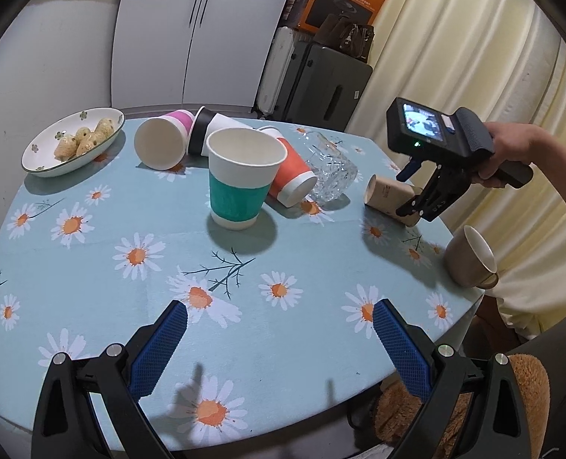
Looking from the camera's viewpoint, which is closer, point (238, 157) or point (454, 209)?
point (238, 157)

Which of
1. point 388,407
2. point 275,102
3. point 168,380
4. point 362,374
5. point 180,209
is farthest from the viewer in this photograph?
point 275,102

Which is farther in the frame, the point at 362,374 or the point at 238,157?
the point at 238,157

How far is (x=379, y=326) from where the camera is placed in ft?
0.326

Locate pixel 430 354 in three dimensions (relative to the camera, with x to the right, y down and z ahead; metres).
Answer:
(0.055, 0.045, 0.063)

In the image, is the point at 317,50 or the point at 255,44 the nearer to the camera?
the point at 317,50

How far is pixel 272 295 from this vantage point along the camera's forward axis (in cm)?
21.2

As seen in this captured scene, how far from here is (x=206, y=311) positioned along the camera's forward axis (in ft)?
0.598

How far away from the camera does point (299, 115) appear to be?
112.5 cm

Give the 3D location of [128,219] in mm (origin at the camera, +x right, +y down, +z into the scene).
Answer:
(-172, -13, 215)

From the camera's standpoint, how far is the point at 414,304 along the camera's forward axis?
253mm

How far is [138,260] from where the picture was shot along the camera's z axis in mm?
190

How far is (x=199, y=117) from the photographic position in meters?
0.269

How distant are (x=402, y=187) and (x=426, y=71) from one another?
0.929 m

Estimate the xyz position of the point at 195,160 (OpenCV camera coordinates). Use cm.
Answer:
(-12.8, -10.2, 31.2)

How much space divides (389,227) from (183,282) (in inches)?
12.01

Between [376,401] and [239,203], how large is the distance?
0.545 meters

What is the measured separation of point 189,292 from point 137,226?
0.321 feet

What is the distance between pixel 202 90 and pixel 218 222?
144.2 centimetres

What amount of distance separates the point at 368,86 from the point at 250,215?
4.087 ft

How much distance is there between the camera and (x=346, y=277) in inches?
9.90

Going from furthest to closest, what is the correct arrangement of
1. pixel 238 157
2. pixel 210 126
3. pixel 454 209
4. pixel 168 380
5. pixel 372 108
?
pixel 372 108
pixel 454 209
pixel 210 126
pixel 238 157
pixel 168 380

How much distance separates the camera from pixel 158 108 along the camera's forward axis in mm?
1225
